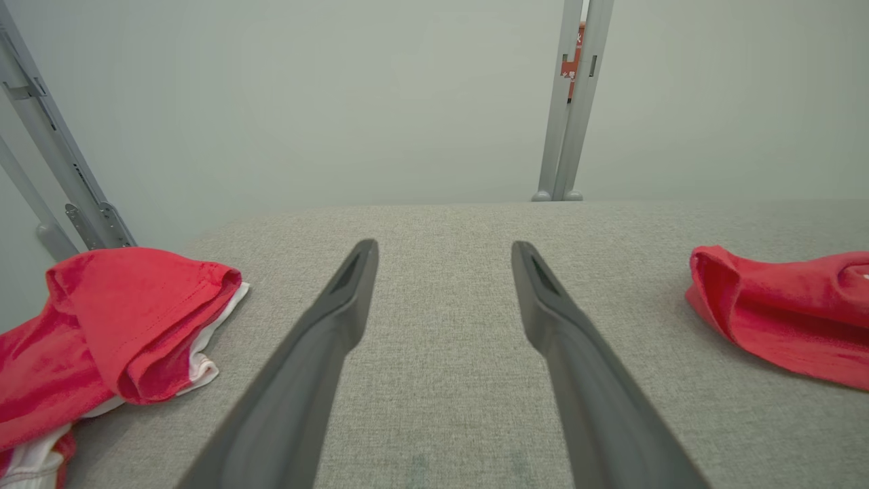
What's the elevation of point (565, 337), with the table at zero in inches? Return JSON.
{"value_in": 4.8}
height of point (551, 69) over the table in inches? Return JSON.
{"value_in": 3.7}
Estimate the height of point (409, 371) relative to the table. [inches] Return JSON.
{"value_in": 0.0}
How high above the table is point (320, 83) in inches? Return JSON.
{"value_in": 3.6}
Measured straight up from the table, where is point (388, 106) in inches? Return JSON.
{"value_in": 1.8}
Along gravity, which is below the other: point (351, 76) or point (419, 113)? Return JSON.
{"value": "point (419, 113)"}
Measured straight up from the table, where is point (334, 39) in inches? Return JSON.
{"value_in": 6.3}
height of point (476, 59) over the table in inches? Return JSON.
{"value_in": 4.6}
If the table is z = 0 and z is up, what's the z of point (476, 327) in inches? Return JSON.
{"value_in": 0.0}
